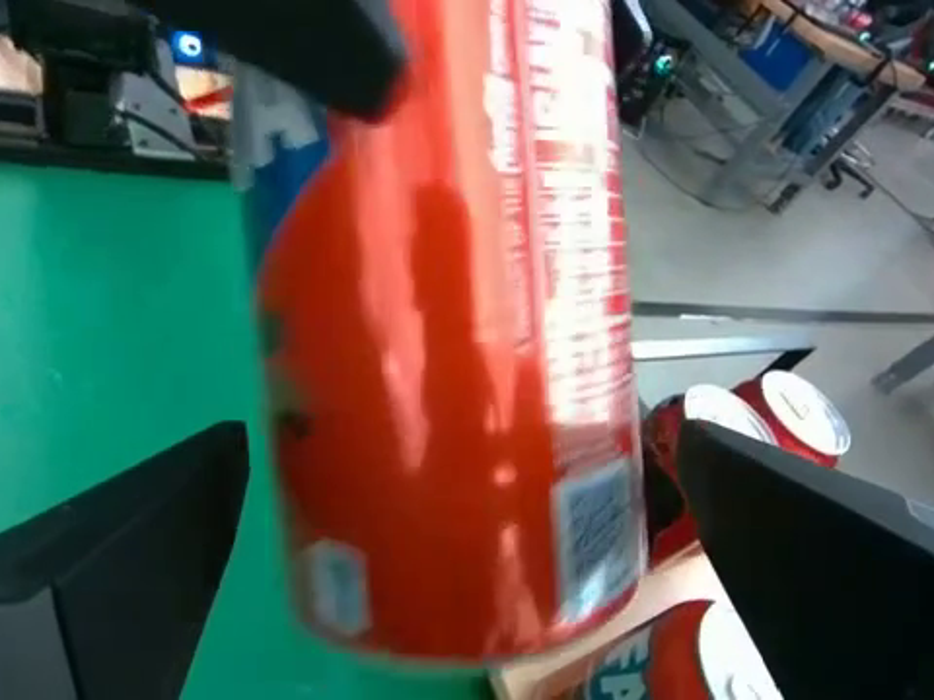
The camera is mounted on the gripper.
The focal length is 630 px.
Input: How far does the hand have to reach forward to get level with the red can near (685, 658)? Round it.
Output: 3 inches.
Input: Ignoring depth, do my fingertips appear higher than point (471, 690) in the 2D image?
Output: Yes.
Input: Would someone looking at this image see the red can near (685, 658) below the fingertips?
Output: Yes.
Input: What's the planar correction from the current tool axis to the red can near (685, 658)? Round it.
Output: 3 inches right, 5 inches down.
